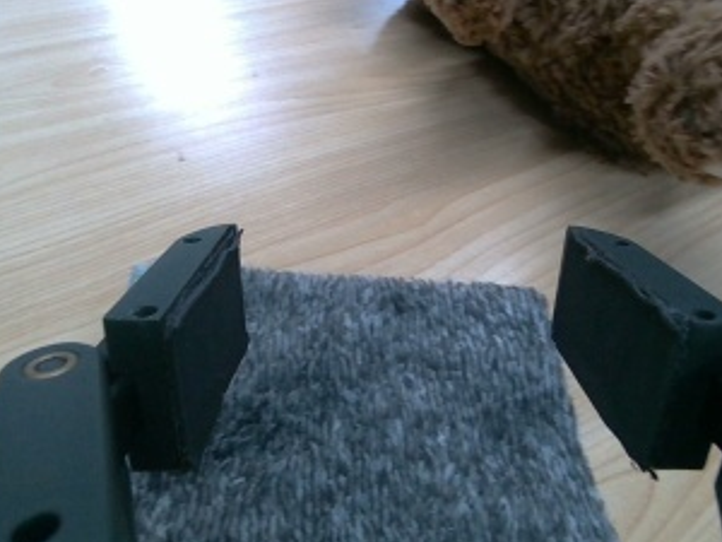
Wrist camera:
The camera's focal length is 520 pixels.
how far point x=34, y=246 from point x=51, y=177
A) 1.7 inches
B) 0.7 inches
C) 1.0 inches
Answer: A)
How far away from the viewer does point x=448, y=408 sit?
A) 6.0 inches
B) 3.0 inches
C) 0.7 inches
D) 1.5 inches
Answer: A)
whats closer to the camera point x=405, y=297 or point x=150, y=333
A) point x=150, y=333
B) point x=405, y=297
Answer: A)
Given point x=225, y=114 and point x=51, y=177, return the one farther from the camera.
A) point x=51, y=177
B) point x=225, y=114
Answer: B)
